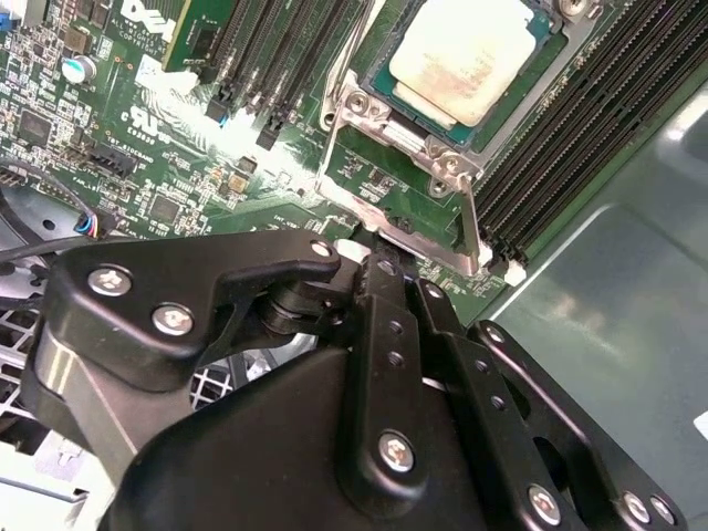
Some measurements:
Input: How far into the scene is the point at (655, 441), counting from the camera? In centimeters, please. No need to be exact.
Output: 13
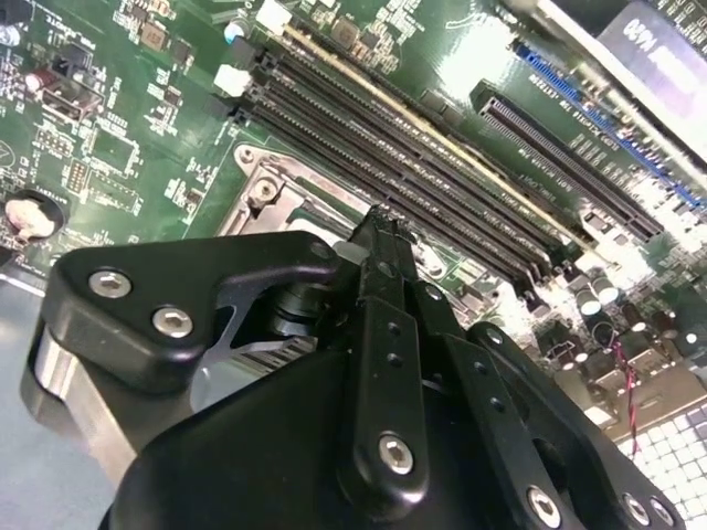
Input: How far into the scene is the point at (373, 183), counting from the camera? In centimeters, please. No need to be exact.
Output: 17
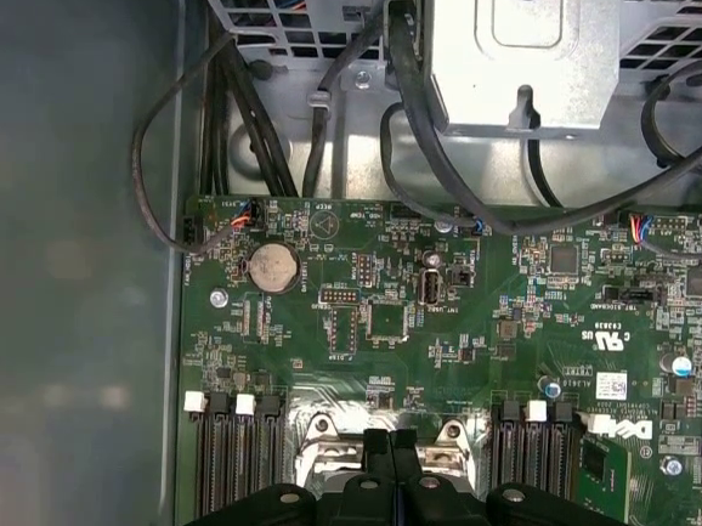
Input: How far into the scene is the point at (519, 177), counting from the camera? In centimeters, please. No need to be exact.
Output: 22
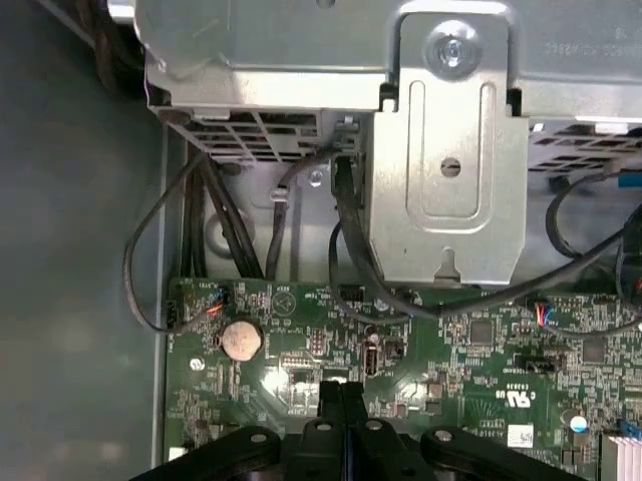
Input: How far into the scene is the point at (219, 296), counting from the camera? In centimeters, please. No need to be exact.
Output: 19
